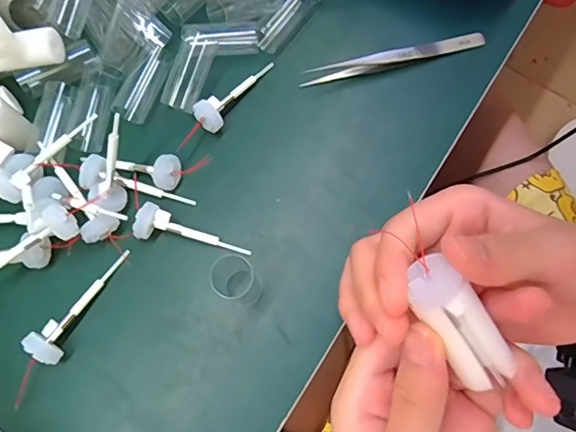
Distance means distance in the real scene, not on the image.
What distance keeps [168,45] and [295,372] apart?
22.1 centimetres

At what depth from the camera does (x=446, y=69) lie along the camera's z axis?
0.305 m

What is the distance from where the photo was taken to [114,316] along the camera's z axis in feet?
0.888

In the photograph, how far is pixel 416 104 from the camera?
30.2cm

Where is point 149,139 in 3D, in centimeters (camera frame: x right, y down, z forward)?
(-8.9, -5.0, 30.2)

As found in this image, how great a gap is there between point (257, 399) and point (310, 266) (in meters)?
0.077

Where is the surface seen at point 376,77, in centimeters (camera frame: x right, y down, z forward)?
(5.9, -9.3, 30.4)

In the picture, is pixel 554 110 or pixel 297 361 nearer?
pixel 297 361

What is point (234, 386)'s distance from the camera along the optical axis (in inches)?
10.17

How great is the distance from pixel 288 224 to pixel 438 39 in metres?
0.169

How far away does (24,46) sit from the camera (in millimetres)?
272

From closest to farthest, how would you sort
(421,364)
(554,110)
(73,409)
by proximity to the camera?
(421,364)
(73,409)
(554,110)

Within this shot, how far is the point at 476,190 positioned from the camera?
0.653ft

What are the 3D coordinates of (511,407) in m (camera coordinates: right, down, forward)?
(0.079, 0.067, 0.165)

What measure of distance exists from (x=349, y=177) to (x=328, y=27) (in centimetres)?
11.7

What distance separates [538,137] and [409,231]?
4.080 ft

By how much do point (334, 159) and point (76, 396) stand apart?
19.6cm

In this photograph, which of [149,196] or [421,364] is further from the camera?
[149,196]

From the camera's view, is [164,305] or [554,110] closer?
[164,305]

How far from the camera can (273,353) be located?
264mm

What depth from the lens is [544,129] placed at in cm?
120.6

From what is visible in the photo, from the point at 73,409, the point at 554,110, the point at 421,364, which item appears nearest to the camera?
the point at 421,364

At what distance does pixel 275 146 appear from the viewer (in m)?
0.294
